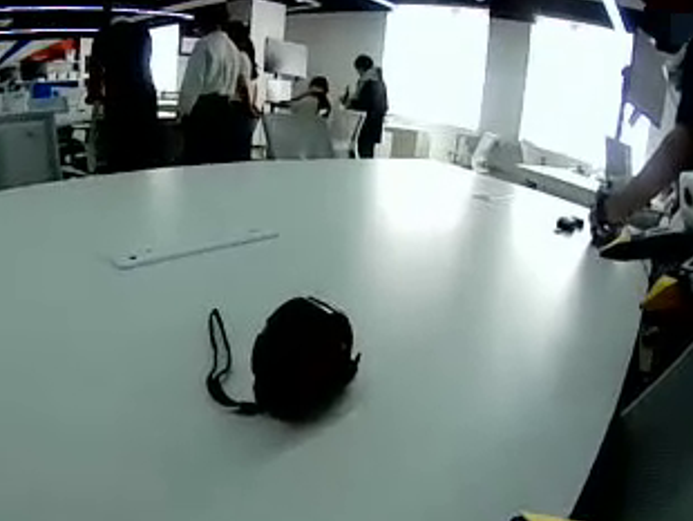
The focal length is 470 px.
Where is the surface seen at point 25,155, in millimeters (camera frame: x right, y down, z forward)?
(-1066, -388, 1294)

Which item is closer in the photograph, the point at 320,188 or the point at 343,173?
the point at 320,188

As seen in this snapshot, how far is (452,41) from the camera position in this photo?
215.59 inches

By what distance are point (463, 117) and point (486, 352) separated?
547.8 centimetres

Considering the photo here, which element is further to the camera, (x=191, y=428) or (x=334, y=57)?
(x=334, y=57)

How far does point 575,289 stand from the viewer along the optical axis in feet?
2.394

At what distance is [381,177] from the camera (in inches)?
53.32

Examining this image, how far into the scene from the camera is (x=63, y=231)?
0.668 metres

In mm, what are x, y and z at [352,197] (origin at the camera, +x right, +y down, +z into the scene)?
(15, -144, 1078)

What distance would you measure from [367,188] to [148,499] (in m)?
1.017

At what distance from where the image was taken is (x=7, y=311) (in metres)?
0.420

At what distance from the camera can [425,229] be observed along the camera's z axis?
36.20 inches

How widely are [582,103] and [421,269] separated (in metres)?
4.992

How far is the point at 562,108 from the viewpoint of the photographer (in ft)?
15.586

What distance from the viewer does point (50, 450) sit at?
0.263 meters

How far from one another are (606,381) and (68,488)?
1.766ft

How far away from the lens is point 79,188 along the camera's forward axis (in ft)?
3.032

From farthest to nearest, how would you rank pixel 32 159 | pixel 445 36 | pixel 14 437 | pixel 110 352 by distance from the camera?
pixel 445 36, pixel 32 159, pixel 110 352, pixel 14 437

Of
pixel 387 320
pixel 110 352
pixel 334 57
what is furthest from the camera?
pixel 334 57

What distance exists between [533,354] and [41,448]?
19.68 inches

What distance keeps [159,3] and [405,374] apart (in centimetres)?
685.4

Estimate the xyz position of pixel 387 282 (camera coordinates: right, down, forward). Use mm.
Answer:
(56, 30, 636)

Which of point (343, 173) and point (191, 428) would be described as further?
point (343, 173)
